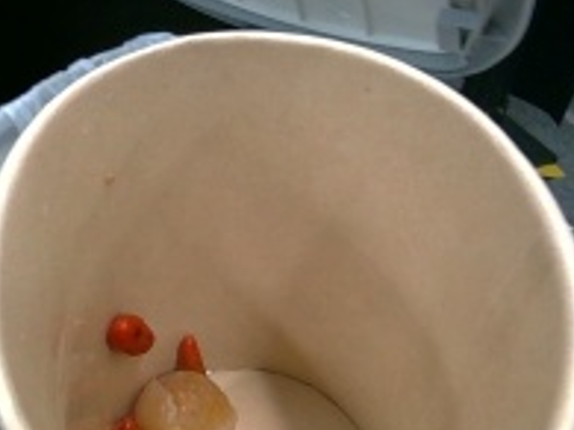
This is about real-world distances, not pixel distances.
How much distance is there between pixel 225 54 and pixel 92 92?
0.021 metres

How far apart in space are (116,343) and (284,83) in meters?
0.060

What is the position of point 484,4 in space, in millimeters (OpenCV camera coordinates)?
(60, -65, 208)

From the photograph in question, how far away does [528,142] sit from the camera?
171.3 centimetres

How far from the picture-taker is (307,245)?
13.2 centimetres

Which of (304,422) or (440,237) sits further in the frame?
(304,422)

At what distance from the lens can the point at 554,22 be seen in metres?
1.446

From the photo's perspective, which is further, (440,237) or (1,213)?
(440,237)

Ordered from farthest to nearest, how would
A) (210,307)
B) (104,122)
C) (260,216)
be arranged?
(210,307) > (260,216) > (104,122)

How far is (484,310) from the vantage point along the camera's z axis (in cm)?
9.2

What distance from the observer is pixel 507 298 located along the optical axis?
8.7 cm

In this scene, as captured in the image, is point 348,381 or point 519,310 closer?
point 519,310

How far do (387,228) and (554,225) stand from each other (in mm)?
35

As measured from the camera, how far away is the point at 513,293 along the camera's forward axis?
0.086 m

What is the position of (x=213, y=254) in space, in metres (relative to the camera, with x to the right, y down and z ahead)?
(-0.016, 0.009, 0.136)

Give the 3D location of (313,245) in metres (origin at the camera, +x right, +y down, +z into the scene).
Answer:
(0.005, 0.006, 0.131)

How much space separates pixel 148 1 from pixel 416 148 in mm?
1286

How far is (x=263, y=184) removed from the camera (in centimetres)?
12.1

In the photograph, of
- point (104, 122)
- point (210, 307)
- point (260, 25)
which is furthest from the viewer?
point (260, 25)

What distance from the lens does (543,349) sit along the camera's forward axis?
0.255 feet

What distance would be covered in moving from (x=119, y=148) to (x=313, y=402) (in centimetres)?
9.2

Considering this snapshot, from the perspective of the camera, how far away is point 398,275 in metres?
0.115

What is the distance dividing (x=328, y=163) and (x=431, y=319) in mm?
31
